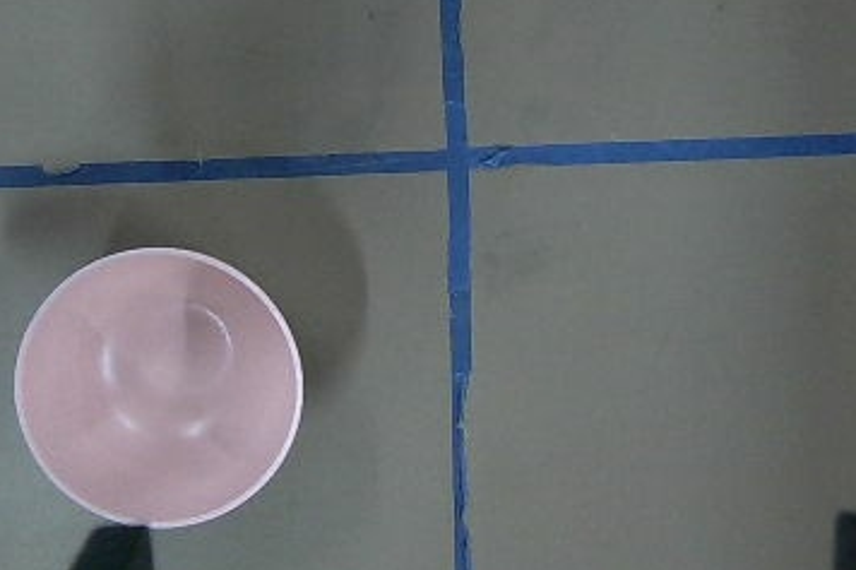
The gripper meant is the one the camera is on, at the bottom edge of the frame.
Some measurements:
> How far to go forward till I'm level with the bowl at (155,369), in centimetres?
The bowl at (155,369): 35.0 centimetres.
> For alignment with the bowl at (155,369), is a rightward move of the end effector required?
no
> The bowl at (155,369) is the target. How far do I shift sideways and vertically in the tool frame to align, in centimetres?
Shift 13.1 centimetres left and 8.4 centimetres down.
